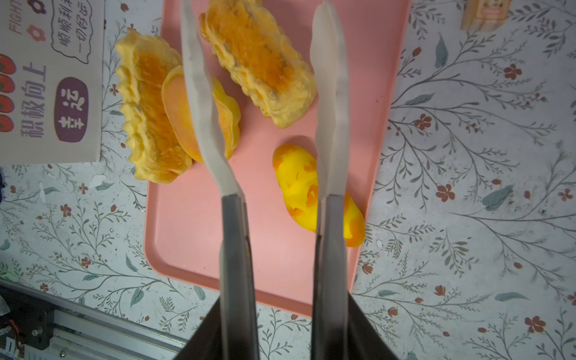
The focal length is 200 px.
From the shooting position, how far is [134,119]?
0.643ft

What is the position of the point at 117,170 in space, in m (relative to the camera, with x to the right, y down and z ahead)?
(-0.232, -0.006, 0.276)

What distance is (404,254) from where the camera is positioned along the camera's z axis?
0.754 feet

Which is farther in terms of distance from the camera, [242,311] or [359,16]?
[359,16]

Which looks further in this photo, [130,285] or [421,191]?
[130,285]

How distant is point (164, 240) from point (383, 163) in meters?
0.291

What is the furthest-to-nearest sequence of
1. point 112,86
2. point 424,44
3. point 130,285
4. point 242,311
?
point 130,285 > point 112,86 > point 424,44 > point 242,311

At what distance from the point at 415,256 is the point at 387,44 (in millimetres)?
218

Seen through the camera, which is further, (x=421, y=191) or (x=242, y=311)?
(x=421, y=191)

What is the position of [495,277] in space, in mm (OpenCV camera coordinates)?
(226, 104, 217)

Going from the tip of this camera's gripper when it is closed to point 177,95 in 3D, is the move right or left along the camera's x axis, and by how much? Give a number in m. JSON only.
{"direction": "left", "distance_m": 0.100}

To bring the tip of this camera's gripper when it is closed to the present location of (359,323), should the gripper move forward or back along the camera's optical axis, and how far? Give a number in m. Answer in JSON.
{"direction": "back", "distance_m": 0.027}

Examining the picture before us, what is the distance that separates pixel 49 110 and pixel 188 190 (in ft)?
0.527

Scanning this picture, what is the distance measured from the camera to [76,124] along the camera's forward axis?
0.800 ft

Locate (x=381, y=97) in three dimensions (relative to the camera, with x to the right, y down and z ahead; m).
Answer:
(0.102, -0.078, 0.217)

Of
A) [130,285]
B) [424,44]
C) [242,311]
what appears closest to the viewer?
[242,311]

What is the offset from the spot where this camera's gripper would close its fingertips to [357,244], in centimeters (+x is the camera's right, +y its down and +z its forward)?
(7.4, 1.6, 11.1)

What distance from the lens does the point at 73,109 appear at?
0.238 m

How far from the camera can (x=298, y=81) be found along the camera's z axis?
184 millimetres

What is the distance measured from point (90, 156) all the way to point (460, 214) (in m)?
0.454

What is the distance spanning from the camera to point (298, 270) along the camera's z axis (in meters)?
0.246

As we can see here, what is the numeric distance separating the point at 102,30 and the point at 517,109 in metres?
0.485

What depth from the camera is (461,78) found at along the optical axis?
8.15 inches

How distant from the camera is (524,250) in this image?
21.1 cm

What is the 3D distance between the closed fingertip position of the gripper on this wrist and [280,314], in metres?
0.203

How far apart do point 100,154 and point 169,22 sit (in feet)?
0.622

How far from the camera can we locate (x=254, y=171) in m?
0.244
